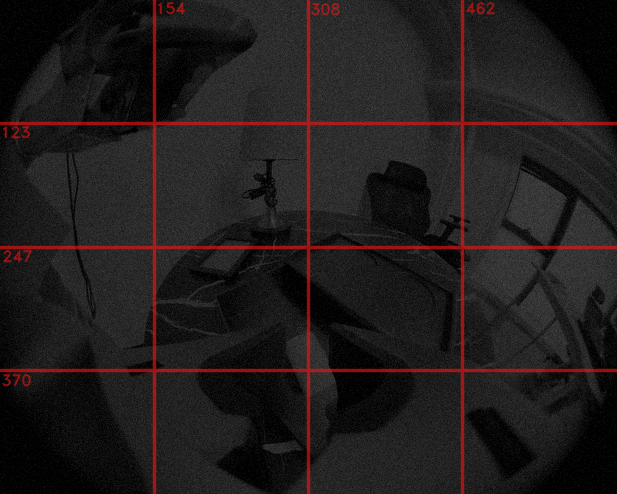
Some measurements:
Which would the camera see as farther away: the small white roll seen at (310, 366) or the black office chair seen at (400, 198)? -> black office chair
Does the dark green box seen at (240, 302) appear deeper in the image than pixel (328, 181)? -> Nope
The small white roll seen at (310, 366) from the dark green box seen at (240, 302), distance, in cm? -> 13.1
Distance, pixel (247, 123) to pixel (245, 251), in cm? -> 30.3
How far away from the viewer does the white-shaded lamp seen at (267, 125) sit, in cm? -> 25.0
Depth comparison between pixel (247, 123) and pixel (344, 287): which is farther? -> pixel (247, 123)
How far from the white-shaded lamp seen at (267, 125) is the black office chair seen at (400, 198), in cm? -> 108.1
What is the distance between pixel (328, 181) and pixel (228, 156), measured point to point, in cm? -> 54.6
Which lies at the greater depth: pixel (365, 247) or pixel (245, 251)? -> pixel (245, 251)
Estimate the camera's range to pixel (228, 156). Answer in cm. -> 46.3
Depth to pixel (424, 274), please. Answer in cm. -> 32.7
